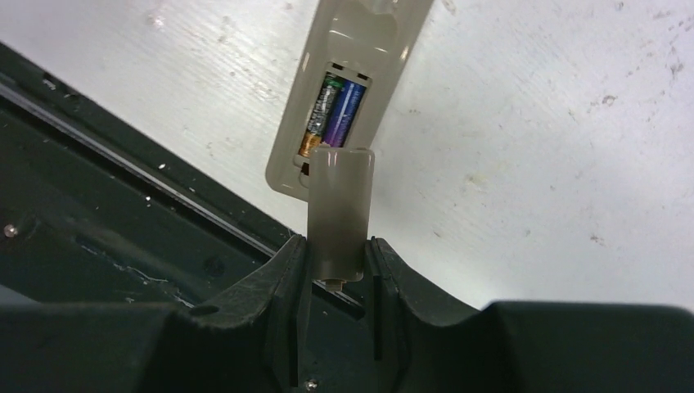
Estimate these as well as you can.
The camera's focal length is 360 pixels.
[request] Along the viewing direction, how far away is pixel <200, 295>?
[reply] The camera sees pixel <200, 295> at a depth of 26 cm.
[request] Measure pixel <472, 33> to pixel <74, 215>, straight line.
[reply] In the real scene, pixel <472, 33> and pixel <74, 215> are separated by 27 cm, point to point.
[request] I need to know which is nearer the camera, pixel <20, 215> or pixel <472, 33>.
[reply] Of pixel <20, 215> and pixel <472, 33>, the lower depth value goes to pixel <472, 33>.
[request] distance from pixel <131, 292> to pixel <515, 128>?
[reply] Going straight from pixel <131, 292> to pixel <515, 128> covers 28 cm.
